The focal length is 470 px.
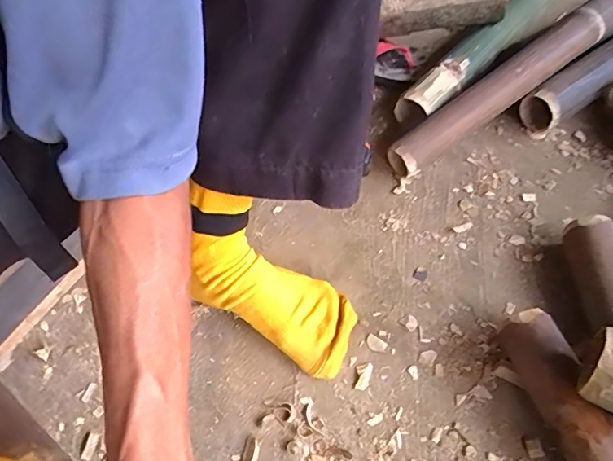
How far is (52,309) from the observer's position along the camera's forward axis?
0.531 metres

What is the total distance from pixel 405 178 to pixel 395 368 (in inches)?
9.40

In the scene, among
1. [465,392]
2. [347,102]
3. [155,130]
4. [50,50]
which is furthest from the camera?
[465,392]

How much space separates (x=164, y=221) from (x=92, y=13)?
4.40 inches

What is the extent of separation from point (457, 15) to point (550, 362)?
0.483 meters

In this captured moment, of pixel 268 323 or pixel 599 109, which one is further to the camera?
pixel 599 109

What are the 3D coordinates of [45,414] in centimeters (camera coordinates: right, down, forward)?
(-26.0, 18.5, 46.9)

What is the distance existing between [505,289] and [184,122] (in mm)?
375

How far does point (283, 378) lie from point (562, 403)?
249mm

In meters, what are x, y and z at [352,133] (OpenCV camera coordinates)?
(0.033, -0.068, 0.335)

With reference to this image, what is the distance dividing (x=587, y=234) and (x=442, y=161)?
0.199m

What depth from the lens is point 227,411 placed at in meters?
0.448

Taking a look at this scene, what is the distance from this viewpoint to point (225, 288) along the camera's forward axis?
1.488ft

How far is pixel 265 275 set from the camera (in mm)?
475

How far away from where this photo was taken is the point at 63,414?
0.464 m

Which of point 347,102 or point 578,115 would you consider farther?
point 578,115

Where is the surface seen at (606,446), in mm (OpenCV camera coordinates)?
(230, 165, 343)

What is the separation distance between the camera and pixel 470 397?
43.0 centimetres

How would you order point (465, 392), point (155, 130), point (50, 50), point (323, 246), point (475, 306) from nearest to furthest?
point (50, 50), point (155, 130), point (465, 392), point (475, 306), point (323, 246)

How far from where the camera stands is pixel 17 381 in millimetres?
490

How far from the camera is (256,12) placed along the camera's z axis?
283 mm

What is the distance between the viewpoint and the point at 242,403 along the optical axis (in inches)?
17.78

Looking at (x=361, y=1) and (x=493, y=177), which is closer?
(x=361, y=1)
